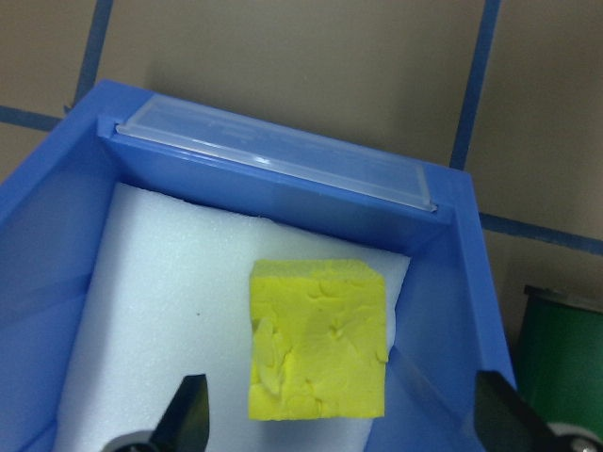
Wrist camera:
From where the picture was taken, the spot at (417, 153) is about 25.9 cm away.
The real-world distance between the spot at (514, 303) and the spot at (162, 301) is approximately 20.9 cm.
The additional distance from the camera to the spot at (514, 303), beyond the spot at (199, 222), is 3.9 cm.
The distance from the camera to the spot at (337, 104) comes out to 25.3 cm.
